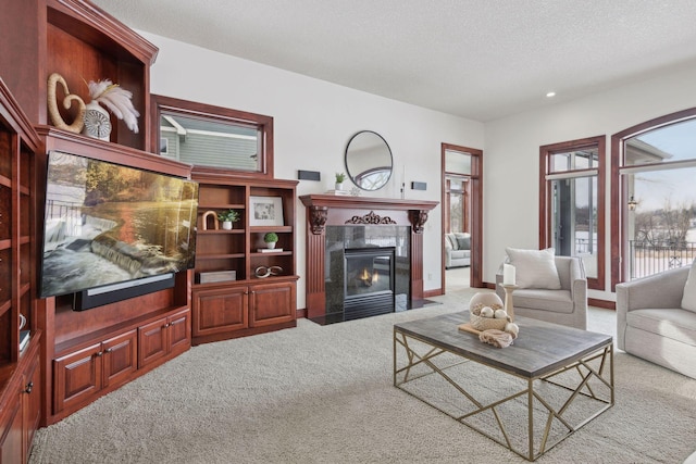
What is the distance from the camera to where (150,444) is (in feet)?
6.46

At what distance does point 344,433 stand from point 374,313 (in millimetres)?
2804

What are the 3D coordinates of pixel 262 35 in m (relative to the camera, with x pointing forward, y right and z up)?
(3.61, -0.82, 1.89)

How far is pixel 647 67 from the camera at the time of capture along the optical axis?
4.30 metres

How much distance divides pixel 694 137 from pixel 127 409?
6.30 metres

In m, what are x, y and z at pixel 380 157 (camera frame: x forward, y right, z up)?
(5.31, 0.45, 1.06)

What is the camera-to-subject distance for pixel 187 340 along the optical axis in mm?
3391

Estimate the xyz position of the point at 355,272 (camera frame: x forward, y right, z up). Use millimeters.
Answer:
(4992, 94, -535)

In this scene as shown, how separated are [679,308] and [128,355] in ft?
14.5

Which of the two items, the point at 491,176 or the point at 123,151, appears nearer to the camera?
the point at 123,151

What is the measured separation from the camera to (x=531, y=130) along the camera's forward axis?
589 cm

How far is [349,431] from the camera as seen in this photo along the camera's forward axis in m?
2.08

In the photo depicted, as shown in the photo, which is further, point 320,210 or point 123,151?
point 320,210

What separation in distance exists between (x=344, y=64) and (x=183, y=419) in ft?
12.3

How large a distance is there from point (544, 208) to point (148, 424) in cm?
567

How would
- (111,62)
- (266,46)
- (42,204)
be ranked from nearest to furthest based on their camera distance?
(42,204), (111,62), (266,46)

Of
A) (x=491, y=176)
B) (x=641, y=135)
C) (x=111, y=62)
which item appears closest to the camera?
(x=111, y=62)

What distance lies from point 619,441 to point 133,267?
321cm

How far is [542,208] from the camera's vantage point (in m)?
5.76

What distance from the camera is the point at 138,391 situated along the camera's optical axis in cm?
257

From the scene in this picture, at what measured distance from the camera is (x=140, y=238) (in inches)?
110

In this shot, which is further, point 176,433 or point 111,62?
point 111,62

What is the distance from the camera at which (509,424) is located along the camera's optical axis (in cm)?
212
